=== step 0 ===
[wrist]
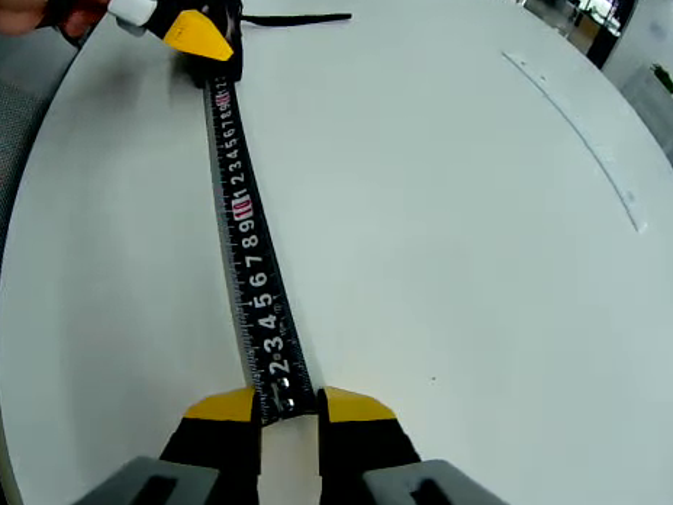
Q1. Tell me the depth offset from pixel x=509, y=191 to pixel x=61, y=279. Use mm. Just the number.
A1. -70

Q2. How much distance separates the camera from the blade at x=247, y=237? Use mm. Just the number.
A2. 144

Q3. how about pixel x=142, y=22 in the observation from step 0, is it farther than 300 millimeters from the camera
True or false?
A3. false

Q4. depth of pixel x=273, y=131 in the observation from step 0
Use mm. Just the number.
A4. 188

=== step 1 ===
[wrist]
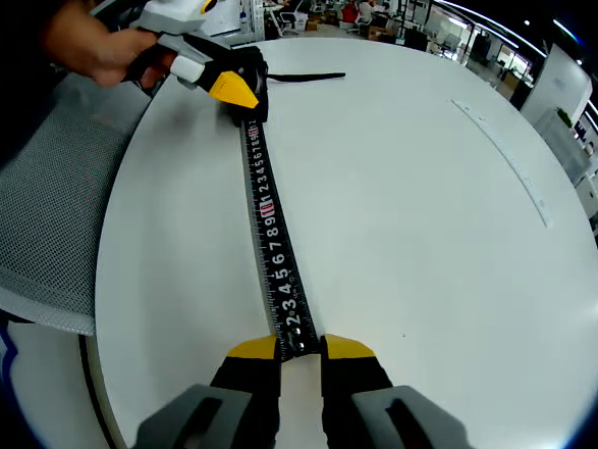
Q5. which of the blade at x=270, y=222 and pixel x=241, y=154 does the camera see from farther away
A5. pixel x=241, y=154

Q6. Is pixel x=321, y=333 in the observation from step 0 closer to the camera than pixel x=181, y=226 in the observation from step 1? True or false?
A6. true

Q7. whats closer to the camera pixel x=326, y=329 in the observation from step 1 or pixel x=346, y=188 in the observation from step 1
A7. pixel x=326, y=329 in the observation from step 1

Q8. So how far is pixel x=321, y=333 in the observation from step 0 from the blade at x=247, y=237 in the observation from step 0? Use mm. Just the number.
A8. 58

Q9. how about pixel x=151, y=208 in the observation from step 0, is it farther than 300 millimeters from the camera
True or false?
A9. false

